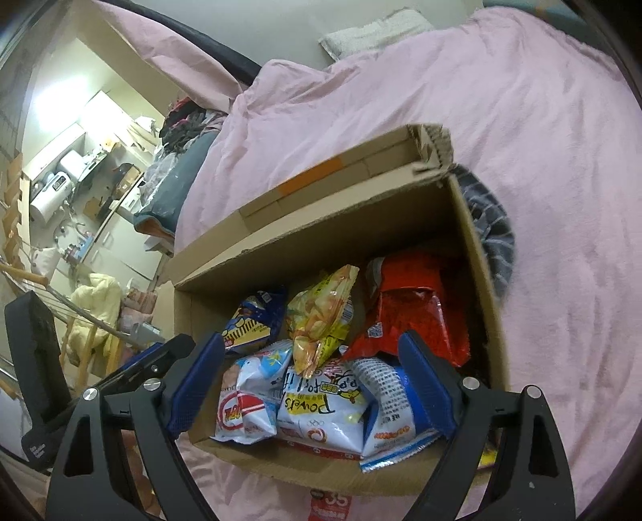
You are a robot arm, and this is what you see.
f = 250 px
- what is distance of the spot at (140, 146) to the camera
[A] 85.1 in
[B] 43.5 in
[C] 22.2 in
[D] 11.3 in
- [A]
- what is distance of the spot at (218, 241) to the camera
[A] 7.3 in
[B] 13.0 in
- [B]
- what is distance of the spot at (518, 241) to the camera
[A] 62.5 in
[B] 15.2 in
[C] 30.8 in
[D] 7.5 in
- [D]
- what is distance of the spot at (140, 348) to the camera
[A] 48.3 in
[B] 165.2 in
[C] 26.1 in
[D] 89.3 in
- [A]
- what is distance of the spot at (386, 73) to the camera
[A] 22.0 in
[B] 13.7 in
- [A]
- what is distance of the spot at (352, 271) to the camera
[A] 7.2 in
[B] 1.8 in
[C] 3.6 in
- [A]
